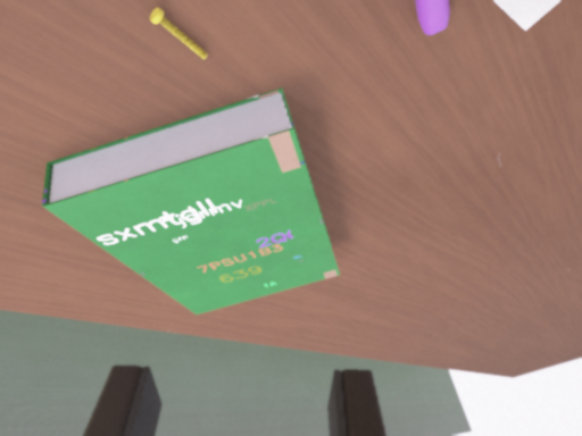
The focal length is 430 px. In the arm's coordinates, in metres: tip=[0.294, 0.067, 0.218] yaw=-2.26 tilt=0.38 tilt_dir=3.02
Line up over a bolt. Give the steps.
Bolt: at (175, 31)
Spot straight below the gripper: (200, 74)
Gap right in the picture ≈ -0.006 m
Gap up in the picture ≈ 0.025 m
Picture right, in the arm's axes = (cos(yaw), sin(yaw)) = (cos(-2.26), sin(-2.26)) = (-0.636, -0.772)
Picture up, in the arm's axes = (-sin(yaw), cos(yaw)) = (0.772, -0.636)
Move = gap right × picture right + gap up × picture up = -0.006 × (-0.636, -0.772) + 0.025 × (0.772, -0.636) = (0.023, -0.011) m
Target = tip + move = (0.294, 0.067) + (0.023, -0.011) = (0.317, 0.056) m
Distance to move = √(0.023² + (-0.011)²) = 0.025 m
Already lined up (within 0.02 m)? 0.025 ≥ 0.02, so no
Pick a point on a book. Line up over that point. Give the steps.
Book: at (202, 204)
Spot straight below the gripper: (200, 74)
Gap right in the picture ≈ -0.011 m
Gap up in the picture ≈ -0.062 m
Picture right, in the arm's axes = (cos(yaw), sin(yaw)) = (cos(-2.26), sin(-2.26)) = (-0.636, -0.772)
Picture up, in the arm's axes = (-sin(yaw), cos(yaw)) = (0.772, -0.636)
Move = gap right × picture right + gap up × picture up = -0.011 × (-0.636, -0.772) + (-0.062) × (0.772, -0.636) = (-0.041, 0.048) m
Target = tip + move = (0.294, 0.067) + (-0.041, 0.048) = (0.253, 0.115) m
Distance to move = √((-0.041)² + 0.048²) = 0.063 m
Already lined up (within 0.02 m)? 0.063 ≥ 0.02, so no
